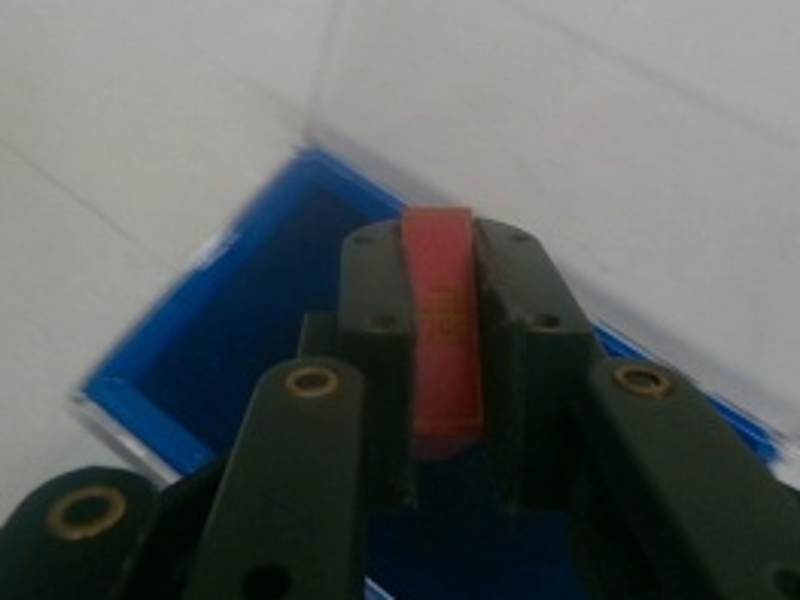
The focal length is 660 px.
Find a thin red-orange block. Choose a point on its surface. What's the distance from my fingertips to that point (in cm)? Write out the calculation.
Where the fingertips would meet: pixel (428, 278), depth ~ 11.2 cm
Thin red-orange block: pixel (436, 232), depth ~ 10.8 cm
Ahead = object depth - fingertip depth = 10.8 - 11.2 = -0.4 cm
Right of the fingertips ~ 0.1 cm
Down from the fingertips ~ -0.8 cm
Distance = sqrt(ahead**2 + right**2 + down**2) = sqrt((-0.4)**2 + 0.1**2 + (-0.8)**2) = 0.9 cm
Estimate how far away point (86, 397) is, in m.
0.145
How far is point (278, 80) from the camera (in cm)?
20.7
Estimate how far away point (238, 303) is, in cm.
15.7
